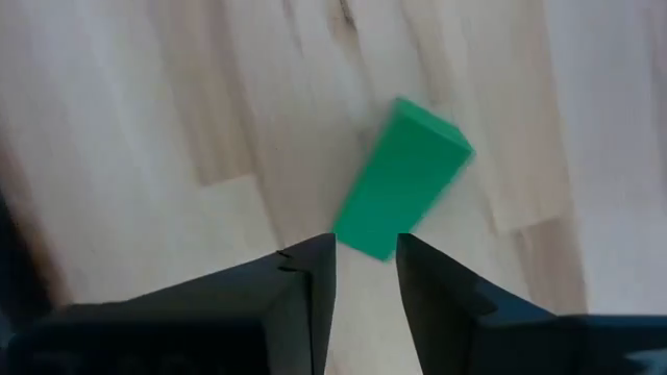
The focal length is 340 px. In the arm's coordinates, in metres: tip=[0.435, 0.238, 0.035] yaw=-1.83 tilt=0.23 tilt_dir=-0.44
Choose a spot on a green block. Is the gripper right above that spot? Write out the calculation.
Green block: at (401, 178)
Going straight down, the gripper lands at: (359, 229)
Offset right in the picture ≈ 0.015 m
Offset up in the picture ≈ 0.022 m
Picture right, in the arm's axes = (cos(yaw), sin(yaw)) = (cos(-1.83), sin(-1.83)) = (-0.256, -0.967)
Picture up, in the arm's axes = (-sin(yaw), cos(yaw)) = (0.967, -0.256)
Move = offset right × picture right + offset up × picture up = 0.015 × (-0.256, -0.967) + 0.022 × (0.967, -0.256) = (0.017, -0.020) m
Goal = tip + move = (0.435, 0.238) + (0.017, -0.020) = (0.452, 0.218) m
Length of the move = √(0.017² + (-0.020)²) = 0.026 m
Lined up (within 0.02 m)? 0.026 ≥ 0.02, so no
